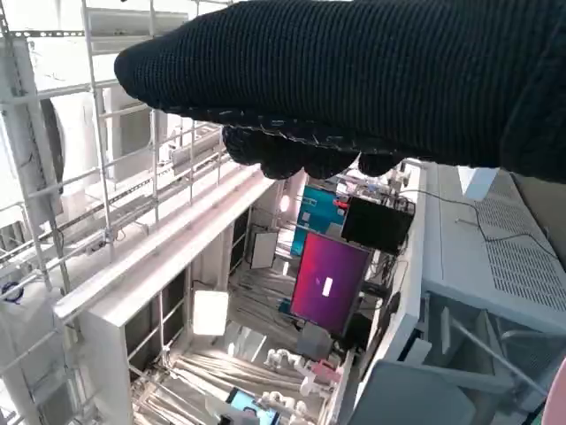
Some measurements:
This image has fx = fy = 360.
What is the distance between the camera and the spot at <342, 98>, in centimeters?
The depth is 6.3 centimeters.

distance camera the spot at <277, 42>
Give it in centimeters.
Looks like 6.3 centimeters.

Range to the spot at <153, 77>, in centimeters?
Somewhere near 7.5 centimeters.

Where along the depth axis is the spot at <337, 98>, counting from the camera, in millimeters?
Maybe 63 millimeters.

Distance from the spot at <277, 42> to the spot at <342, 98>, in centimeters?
Just about 1.5 centimeters.

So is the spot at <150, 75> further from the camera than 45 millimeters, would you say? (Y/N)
Y

